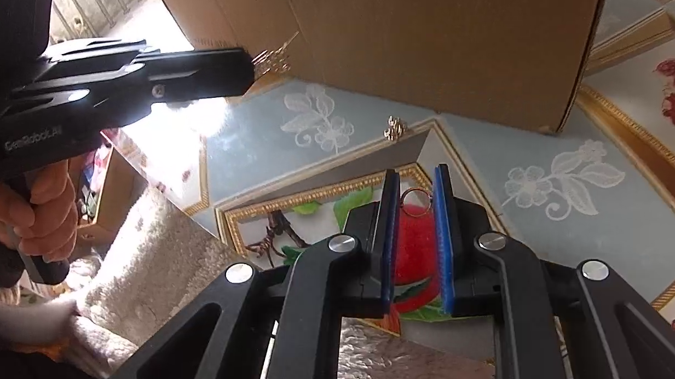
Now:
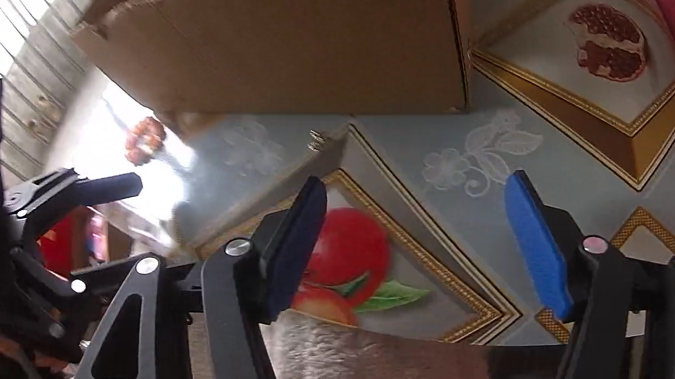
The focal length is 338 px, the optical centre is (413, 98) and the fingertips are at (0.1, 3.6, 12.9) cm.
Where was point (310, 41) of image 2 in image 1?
[429, 20]
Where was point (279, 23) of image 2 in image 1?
out of view
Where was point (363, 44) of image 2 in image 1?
[485, 37]
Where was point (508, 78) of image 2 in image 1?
[597, 111]
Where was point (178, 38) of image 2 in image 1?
out of view
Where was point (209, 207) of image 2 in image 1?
[250, 170]
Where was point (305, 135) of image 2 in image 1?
[382, 120]
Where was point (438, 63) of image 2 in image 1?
[552, 77]
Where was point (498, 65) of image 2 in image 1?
[590, 96]
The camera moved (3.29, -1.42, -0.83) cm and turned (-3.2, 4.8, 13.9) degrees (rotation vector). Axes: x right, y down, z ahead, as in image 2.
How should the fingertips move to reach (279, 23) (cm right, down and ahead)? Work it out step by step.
Match in image 1: out of view, so can't triangulate
Depth by eye ≈ 13.0 cm
Right of the camera ≈ -5.6 cm
Down from the camera ≈ -3.1 cm
Offset = (right, down, depth) - fingertips = (-5.6, -3.1, 13.0) - (0.1, 3.6, 12.9) = (-5.7, -6.7, 0.1) cm
Would the fingertips close on that exact spot? no
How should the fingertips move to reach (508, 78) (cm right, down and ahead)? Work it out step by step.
Match in image 1: (597, 111)
Lens distortion: too large to triangulate
Depth by eye ≈ 18.1 cm
Right of the camera = (x - centre x) * depth / focal length = (508 - 413) * 18.1 / 338 = 5.1 cm
Down from the camera = (y - centre y) * depth / focal length = (78 - 98) * 18.1 / 338 = -1.1 cm
Offset = (right, down, depth) - fingertips = (5.1, -1.1, 18.1) - (0.1, 3.6, 12.9) = (5.0, -4.7, 5.2) cm
Would the fingertips close on that exact spot? no
